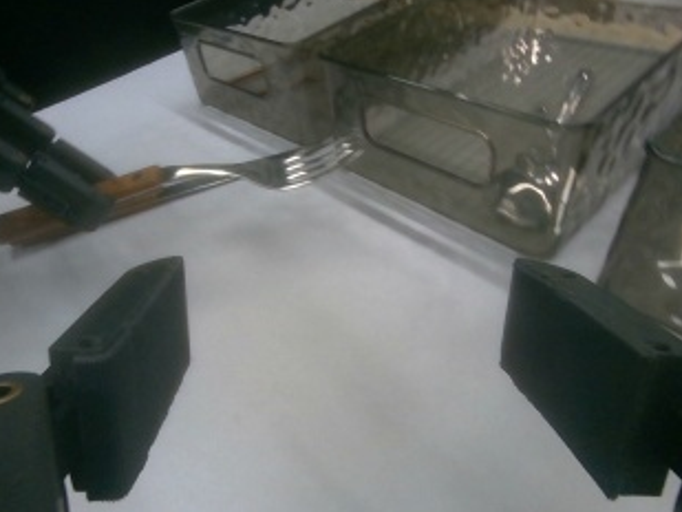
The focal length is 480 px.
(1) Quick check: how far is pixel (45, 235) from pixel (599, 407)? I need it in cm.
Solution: ~31.4 centimetres
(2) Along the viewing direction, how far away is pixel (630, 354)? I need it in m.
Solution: ~0.072 metres
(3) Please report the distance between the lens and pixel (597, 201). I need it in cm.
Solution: ~25.5 centimetres
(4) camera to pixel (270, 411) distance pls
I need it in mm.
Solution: ~203 millimetres
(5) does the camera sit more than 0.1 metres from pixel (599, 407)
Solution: no
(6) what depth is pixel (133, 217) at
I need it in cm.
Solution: ~31.1 centimetres
